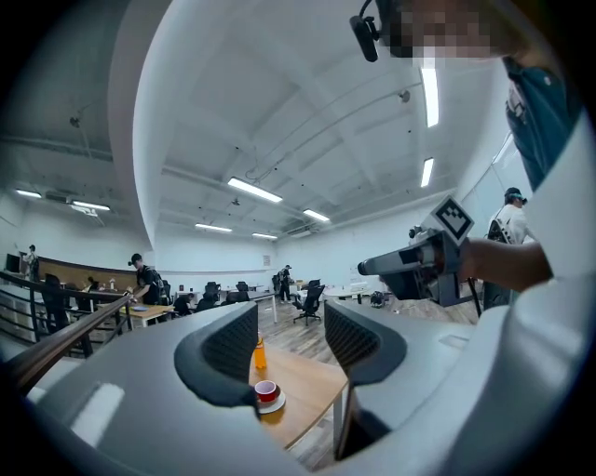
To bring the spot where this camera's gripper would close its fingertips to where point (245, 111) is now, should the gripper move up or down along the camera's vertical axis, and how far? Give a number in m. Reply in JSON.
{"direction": "up", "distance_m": 2.207}

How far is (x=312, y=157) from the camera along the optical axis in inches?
125.58

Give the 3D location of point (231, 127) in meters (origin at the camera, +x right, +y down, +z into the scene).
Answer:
(-1.157, -1.980, 2.054)

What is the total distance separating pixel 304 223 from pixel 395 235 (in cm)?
364.2

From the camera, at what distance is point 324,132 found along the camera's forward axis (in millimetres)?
2523

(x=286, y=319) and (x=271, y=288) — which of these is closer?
(x=286, y=319)

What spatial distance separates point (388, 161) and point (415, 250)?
4611mm

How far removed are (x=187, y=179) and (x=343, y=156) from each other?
384.3 centimetres

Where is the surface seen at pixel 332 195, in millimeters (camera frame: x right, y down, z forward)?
(1396, -1483, 4943)

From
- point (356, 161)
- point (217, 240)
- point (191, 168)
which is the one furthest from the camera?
point (217, 240)

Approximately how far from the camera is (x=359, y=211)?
5.031 meters

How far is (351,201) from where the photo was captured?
517.5 cm

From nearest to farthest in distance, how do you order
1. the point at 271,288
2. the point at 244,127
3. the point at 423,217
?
the point at 244,127 → the point at 423,217 → the point at 271,288

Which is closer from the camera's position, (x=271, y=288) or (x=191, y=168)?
(x=191, y=168)

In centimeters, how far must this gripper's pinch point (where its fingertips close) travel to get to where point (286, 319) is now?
416.0

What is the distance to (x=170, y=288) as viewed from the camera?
3.969 m

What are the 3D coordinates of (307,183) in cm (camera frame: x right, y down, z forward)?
(38.6, -157.7, 405.0)

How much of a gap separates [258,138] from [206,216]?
341.5cm

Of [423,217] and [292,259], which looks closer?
[423,217]

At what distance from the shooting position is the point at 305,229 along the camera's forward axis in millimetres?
6203

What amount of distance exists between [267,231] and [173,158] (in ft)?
15.120

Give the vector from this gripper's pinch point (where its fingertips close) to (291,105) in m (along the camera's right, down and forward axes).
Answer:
(-0.058, -2.325, 1.801)

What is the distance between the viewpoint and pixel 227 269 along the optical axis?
19.151 ft

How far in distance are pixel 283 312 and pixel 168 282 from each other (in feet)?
14.251

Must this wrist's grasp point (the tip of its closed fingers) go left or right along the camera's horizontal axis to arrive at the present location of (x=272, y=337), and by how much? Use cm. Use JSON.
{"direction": "left", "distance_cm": 45.9}

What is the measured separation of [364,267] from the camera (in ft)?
0.644

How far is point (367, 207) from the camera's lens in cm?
484.9
